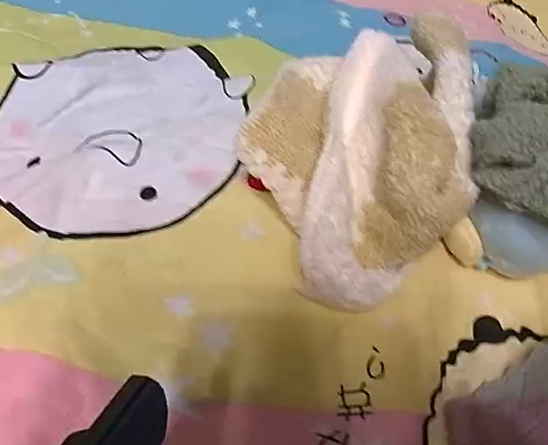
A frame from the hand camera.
In terms of distance from the camera, does the point at <434, 300> exceed the point at <395, 166>? (Y/N)
Answer:
Y
In terms of distance from the camera, does the point at <16, 364> exceed the point at <160, 328>? (Y/N)
Answer:
N
What is the Euclidean distance between the point at <160, 328> and the point at <546, 256>? Give it in centimetres.
Answer:
17.2
Could you estimate how far the point at <394, 152> is from the camera? Give it in centimetres.
Answer:
17.5
What is the distance between the camera and the point at <546, 256>? Give it in centimetres.
Answer:
19.7
